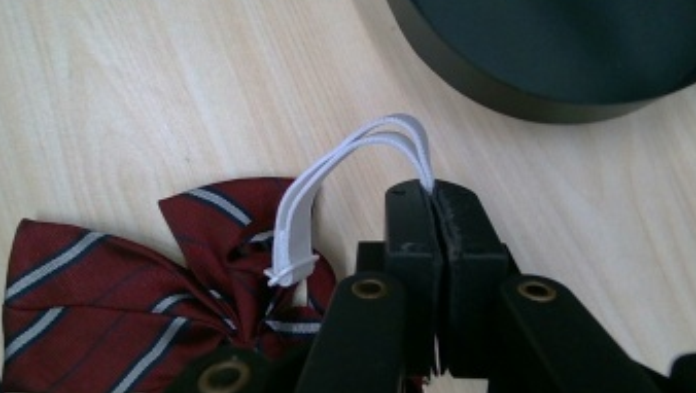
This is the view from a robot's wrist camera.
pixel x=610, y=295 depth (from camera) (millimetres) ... 170
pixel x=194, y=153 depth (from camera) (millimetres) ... 183
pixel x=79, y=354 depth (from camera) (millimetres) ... 175
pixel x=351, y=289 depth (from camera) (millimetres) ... 72
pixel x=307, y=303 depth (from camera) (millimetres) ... 174
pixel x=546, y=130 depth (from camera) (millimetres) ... 177
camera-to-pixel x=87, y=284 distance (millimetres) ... 176
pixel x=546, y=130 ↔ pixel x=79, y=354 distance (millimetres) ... 200
